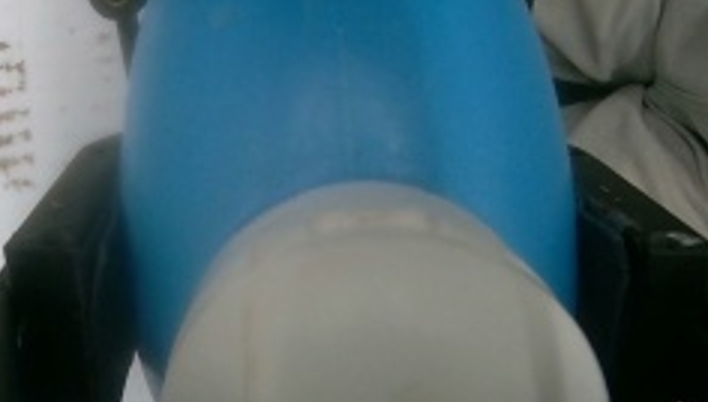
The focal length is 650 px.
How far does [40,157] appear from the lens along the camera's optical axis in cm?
29.5

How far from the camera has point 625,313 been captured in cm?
7.7

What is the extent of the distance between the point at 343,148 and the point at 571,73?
481 millimetres

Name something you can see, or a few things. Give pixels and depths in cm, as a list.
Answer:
- white cap (379, 382): 5.2 cm

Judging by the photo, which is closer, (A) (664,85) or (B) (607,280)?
(B) (607,280)

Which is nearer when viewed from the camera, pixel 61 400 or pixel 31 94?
pixel 61 400

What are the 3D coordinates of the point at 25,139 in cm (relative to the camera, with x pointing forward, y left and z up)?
(29.3, 15.7, 2.9)

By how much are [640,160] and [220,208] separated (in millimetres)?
449

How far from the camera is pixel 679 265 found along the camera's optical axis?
0.241 ft

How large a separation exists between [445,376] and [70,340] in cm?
4.3

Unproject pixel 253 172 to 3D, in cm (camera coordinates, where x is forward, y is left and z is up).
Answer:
(6.1, 1.0, 0.3)

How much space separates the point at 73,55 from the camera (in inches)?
11.32

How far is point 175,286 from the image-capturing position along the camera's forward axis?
2.61 inches

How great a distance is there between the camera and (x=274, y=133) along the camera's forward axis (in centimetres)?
6.1

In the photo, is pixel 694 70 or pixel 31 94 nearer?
pixel 31 94

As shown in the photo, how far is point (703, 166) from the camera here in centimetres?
45.0

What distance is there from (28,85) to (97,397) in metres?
0.259

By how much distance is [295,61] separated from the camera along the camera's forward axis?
0.061m
